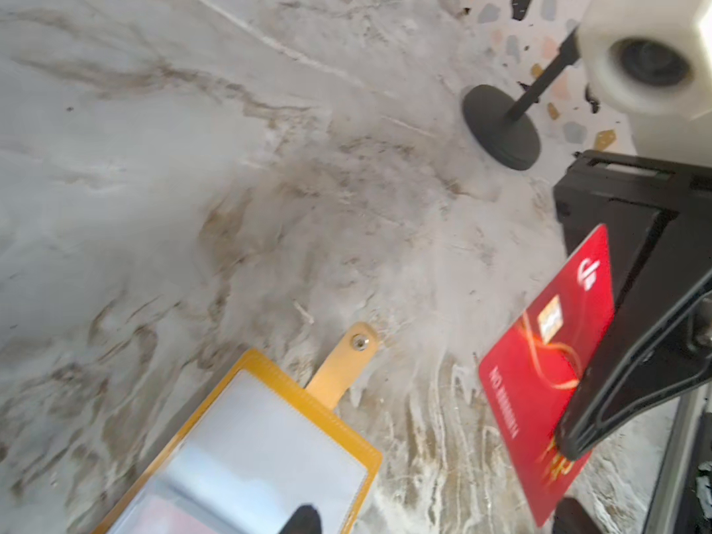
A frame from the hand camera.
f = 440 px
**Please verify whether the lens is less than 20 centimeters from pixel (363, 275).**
No.

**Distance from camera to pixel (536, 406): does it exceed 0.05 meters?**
Yes.

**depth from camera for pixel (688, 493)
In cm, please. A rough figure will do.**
38 centimeters.

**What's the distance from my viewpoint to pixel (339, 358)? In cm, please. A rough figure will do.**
29 centimeters.

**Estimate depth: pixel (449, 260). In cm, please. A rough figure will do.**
39 centimeters.

